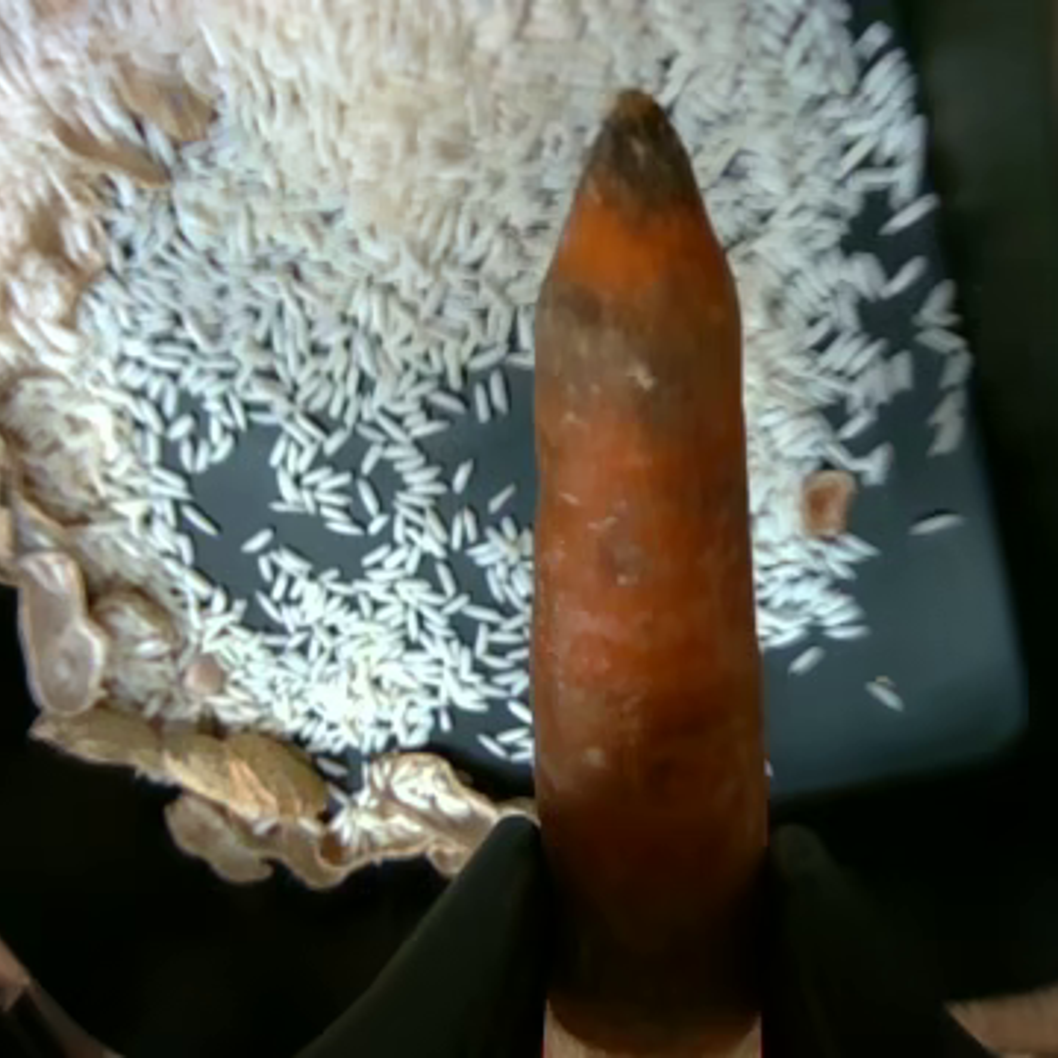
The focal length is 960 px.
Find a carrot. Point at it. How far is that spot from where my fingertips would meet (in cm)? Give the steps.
Where the fingertips would meet: pixel (646, 870), depth ≈ 9.5 cm
Carrot: pixel (648, 695), depth ≈ 7.8 cm
Ahead = object depth − fingertip depth = 7.8 − 9.5 = -1.7 cm
Right of the fingertips ≈ 0.0 cm
Down from the fingertips ≈ -2.0 cm
Straight-line distance = √(ahead² + right² + down²) = √((-1.7)² + 0.0² + (-2.0)²) = 2.6 cm
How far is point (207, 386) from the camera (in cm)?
15.1
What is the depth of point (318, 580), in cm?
16.7
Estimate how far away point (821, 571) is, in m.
0.155
